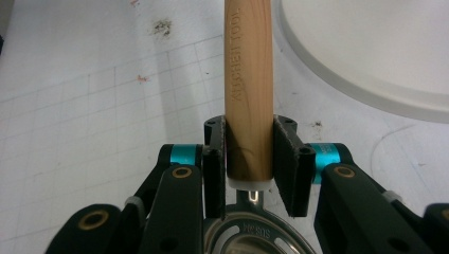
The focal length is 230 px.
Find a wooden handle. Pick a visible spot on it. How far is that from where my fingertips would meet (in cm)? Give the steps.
Where the fingertips would meet: pixel (242, 140), depth ~ 11.2 cm
Wooden handle: pixel (248, 44), depth ~ 9.0 cm
Ahead = object depth - fingertip depth = 9.0 - 11.2 = -2.2 cm
Right of the fingertips ~ 0.0 cm
Down from the fingertips ~ -3.8 cm
Total distance = sqrt(ahead**2 + right**2 + down**2) = sqrt((-2.2)**2 + 0.0**2 + (-3.8)**2) = 4.4 cm
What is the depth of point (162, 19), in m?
0.211
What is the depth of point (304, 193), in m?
0.071
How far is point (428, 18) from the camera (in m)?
0.152
